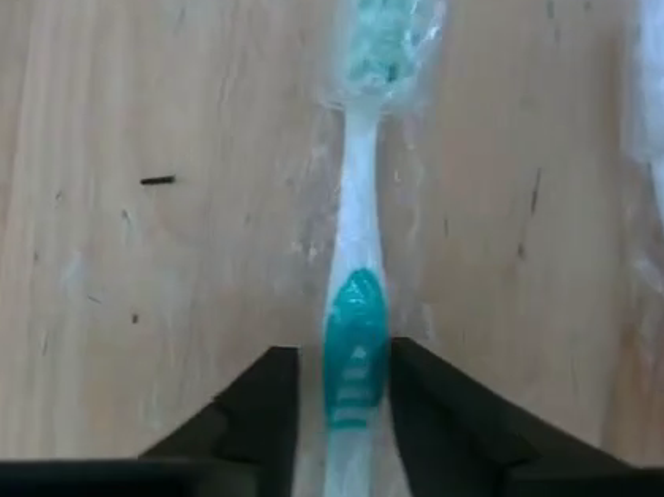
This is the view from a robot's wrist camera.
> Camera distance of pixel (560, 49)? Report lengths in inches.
4.6 inches
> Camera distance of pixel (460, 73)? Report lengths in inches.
4.5 inches
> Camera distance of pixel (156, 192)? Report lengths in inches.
4.6 inches
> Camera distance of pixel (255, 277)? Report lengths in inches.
4.7 inches
